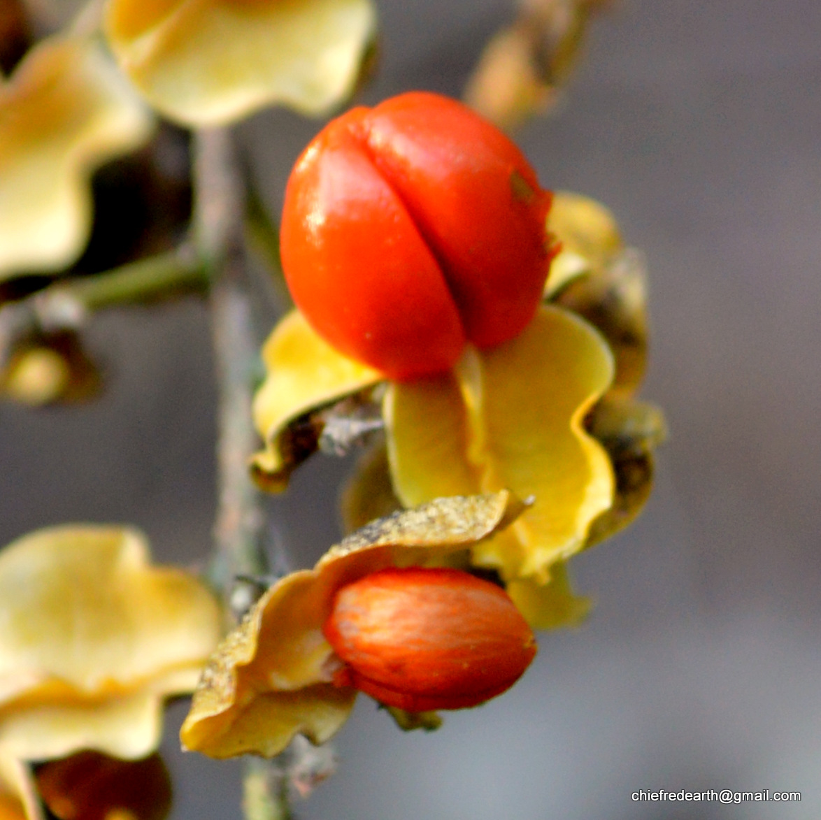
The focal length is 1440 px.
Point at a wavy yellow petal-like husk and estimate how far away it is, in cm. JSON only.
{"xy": [296, 644], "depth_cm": 3.9}
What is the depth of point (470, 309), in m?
0.042
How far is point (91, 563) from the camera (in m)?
0.049
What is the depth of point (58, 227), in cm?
5.8
